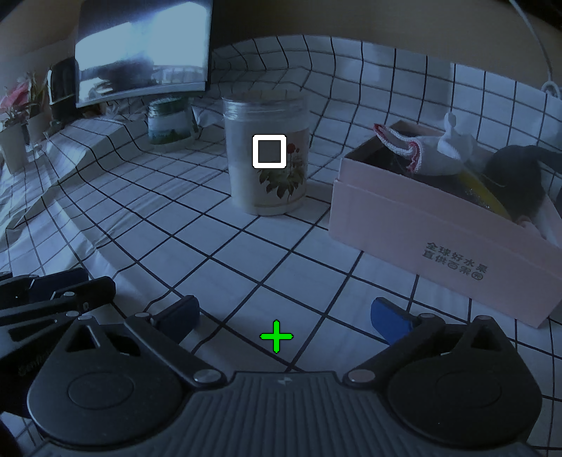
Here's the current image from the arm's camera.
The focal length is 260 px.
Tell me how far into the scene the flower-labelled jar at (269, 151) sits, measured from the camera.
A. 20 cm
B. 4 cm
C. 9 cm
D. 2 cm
A
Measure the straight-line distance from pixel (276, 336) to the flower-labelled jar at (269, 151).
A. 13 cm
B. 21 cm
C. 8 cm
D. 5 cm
A
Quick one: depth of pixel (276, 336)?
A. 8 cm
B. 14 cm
B
